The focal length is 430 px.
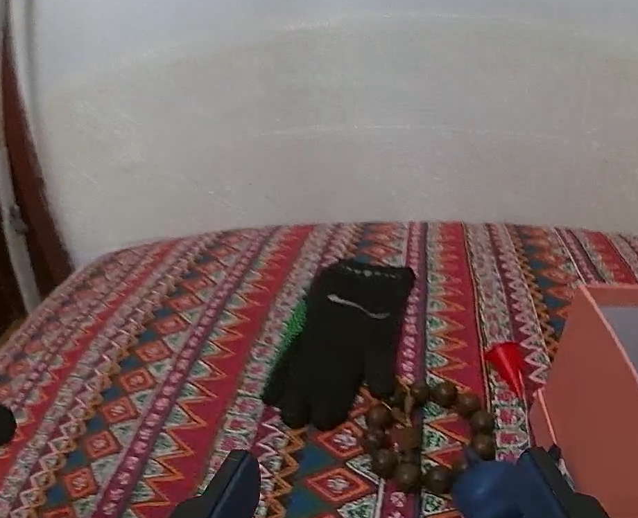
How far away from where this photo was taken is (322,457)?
29.2 centimetres

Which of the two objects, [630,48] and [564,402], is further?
[630,48]

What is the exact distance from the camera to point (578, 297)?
0.732ft

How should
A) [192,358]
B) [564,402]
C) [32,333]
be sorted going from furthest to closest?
[32,333], [192,358], [564,402]

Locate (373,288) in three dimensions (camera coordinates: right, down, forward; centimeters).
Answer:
(5.7, 3.1, 44.6)

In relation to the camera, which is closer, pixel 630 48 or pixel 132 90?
pixel 630 48

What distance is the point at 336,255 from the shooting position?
562 mm

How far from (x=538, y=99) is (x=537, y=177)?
129mm

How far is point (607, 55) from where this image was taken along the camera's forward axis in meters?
0.491

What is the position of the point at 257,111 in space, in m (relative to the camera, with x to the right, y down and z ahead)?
(-0.104, -0.242, 0.667)

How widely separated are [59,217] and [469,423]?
36.84 inches

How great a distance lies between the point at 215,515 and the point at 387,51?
63.4 cm

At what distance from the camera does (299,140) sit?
675mm

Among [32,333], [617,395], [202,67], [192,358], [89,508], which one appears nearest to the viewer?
[617,395]

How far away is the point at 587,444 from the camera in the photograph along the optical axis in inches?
7.37

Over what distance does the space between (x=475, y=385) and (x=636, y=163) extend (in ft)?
1.688

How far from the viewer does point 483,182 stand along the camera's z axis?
0.638 metres

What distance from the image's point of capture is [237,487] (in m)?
0.089

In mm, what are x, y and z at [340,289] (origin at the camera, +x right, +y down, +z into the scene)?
(21, 31, 432)

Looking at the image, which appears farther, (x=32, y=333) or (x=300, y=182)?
(x=300, y=182)

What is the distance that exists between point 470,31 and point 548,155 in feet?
0.746

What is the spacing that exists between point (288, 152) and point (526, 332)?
18.42 inches

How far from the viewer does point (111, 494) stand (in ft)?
0.918
